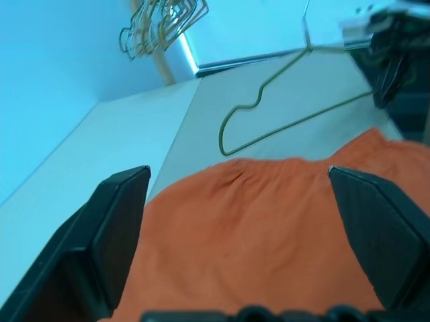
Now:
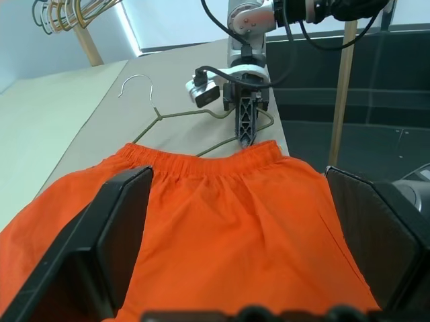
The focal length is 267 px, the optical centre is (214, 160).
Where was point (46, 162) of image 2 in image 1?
hidden
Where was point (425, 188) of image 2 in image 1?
out of view
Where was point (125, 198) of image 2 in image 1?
on the gripper
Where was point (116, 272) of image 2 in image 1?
on the gripper
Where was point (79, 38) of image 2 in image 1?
[156, 60]
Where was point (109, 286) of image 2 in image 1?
on the gripper
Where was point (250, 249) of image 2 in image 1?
hidden
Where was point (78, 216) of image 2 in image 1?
on the gripper
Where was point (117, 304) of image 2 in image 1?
on the gripper
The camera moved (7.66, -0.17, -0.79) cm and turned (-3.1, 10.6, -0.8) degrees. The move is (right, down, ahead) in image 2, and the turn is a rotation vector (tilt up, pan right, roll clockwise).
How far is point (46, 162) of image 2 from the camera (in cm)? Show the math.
Match in image 1: hidden, so can't triangulate
Estimated depth ≈ 49.1 cm
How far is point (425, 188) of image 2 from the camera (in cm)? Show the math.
Match in image 1: out of view, so can't triangulate
Estimated depth ≈ 34.6 cm
